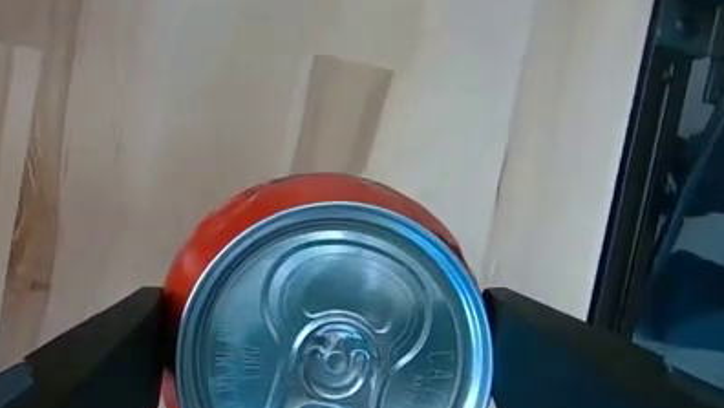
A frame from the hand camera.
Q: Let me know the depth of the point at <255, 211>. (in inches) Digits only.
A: 3.6
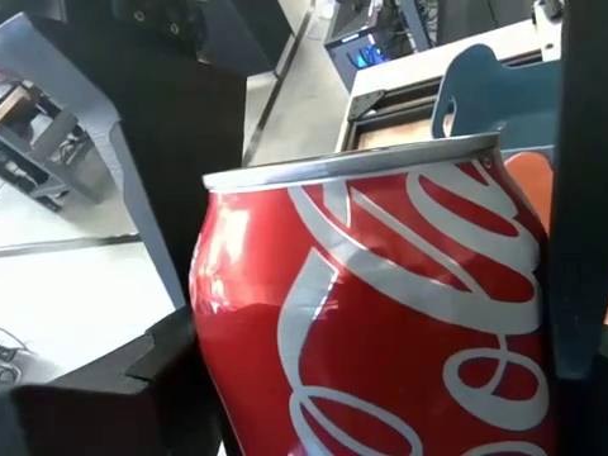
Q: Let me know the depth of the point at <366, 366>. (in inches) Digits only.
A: 2.2
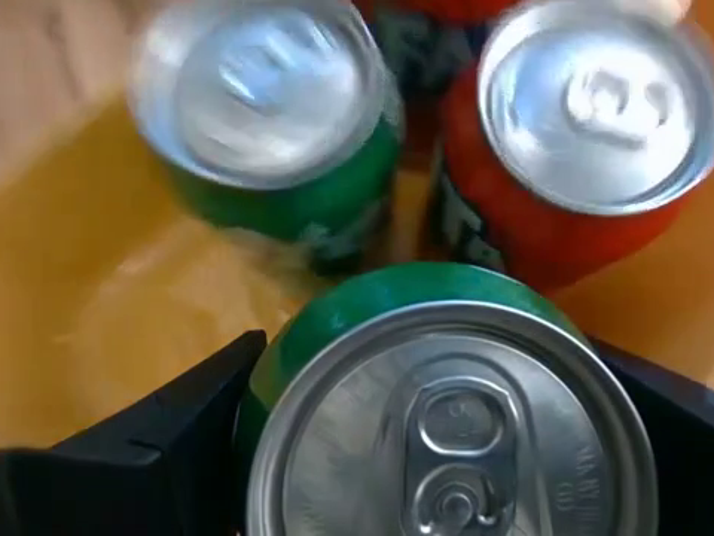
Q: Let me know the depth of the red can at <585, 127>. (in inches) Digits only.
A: 3.9
